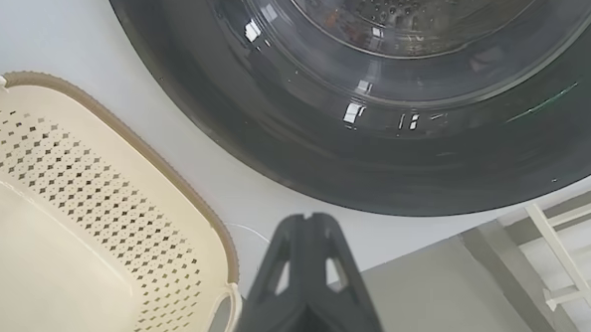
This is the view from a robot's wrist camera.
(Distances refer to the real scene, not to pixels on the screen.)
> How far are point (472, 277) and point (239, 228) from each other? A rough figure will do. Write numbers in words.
One hundred one centimetres.
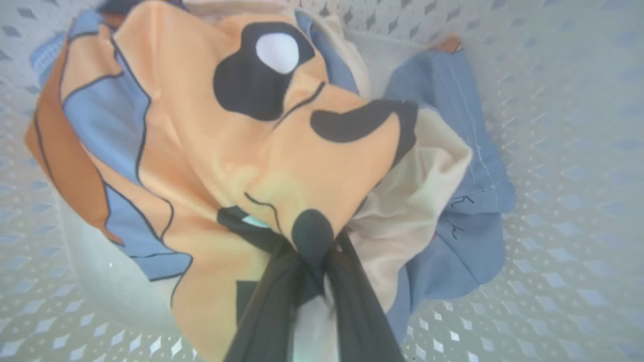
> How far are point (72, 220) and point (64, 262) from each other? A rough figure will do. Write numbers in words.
Two centimetres.
